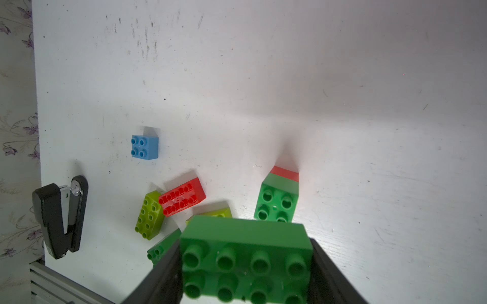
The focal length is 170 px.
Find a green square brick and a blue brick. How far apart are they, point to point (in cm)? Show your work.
Green square brick: pixel (279, 189), depth ≈ 14.2 cm
Blue brick: pixel (144, 145), depth ≈ 25.2 cm
Offset across the image ≈ 18.2 cm
Depth offset = 25.2 − 14.2 = 11.0 cm
Distance = √(offset across the image² + depth offset²) = √(18.2² + 11.0²) = 21.3 cm
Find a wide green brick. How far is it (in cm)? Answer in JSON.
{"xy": [156, 252], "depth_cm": 23.7}
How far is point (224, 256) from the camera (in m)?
0.074
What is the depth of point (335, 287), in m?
0.063
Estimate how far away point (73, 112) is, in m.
0.321
